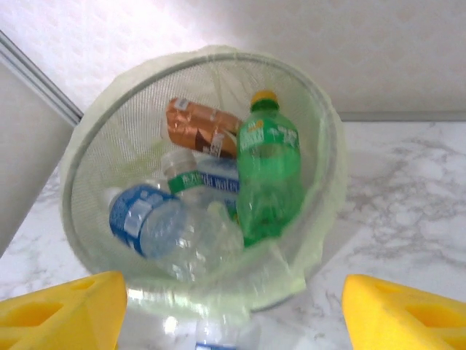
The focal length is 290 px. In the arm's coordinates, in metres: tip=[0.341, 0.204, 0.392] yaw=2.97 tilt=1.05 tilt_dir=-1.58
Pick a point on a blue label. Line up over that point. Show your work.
Blue label: pixel (144, 222)
Spot straight below the gripper: below the picture
Error right in the picture: about -0.111 m
Error up in the picture: about 0.083 m
Picture right, in the arm's axes = (cos(yaw), sin(yaw)) = (cos(2.97), sin(2.97)) = (-0.985, 0.171)
Picture up, in the arm's axes = (-sin(yaw), cos(yaw)) = (-0.171, -0.985)
Move = error right * picture right + error up * picture up = -0.111 * (-0.985, 0.171) + 0.083 * (-0.171, -0.985) = (0.095, -0.101) m
Goal = tip + move = (0.341, 0.204) + (0.095, -0.101) = (0.436, 0.103) m
Length of the move = sqrt(0.095^2 + (-0.101)^2) = 0.139 m
Lined up before the move (within 0.02 m)? 0.139 >= 0.02, so no
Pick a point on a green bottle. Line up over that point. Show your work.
Green bottle: pixel (269, 179)
Spot straight below the gripper: below the picture
Error right in the picture: about 0.000 m
Error up in the picture: about 0.113 m
Picture right, in the arm's axes = (cos(yaw), sin(yaw)) = (cos(2.97), sin(2.97)) = (-0.985, 0.171)
Picture up, in the arm's axes = (-sin(yaw), cos(yaw)) = (-0.171, -0.985)
Move = error right * picture right + error up * picture up = 0.000 * (-0.985, 0.171) + 0.113 * (-0.171, -0.985) = (-0.019, -0.111) m
Goal = tip + move = (0.341, 0.204) + (-0.019, -0.111) = (0.322, 0.093) m
Length of the move = sqrt((-0.019)^2 + (-0.111)^2) = 0.113 m
Lined up before the move (within 0.02 m)? 0.113 >= 0.02, so no
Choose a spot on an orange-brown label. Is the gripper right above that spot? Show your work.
Orange-brown label: pixel (200, 126)
Spot straight below the gripper: below the picture
Error right in the picture: about -0.075 m
Error up in the picture: about 0.207 m
Picture right, in the arm's axes = (cos(yaw), sin(yaw)) = (cos(2.97), sin(2.97)) = (-0.985, 0.171)
Picture up, in the arm's axes = (-sin(yaw), cos(yaw)) = (-0.171, -0.985)
Move = error right * picture right + error up * picture up = -0.075 * (-0.985, 0.171) + 0.207 * (-0.171, -0.985) = (0.038, -0.217) m
Goal = tip + move = (0.341, 0.204) + (0.038, -0.217) = (0.379, -0.013) m
Length of the move = sqrt(0.038^2 + (-0.217)^2) = 0.220 m
Lined up (within 0.02 m)? 0.220 >= 0.02, so no
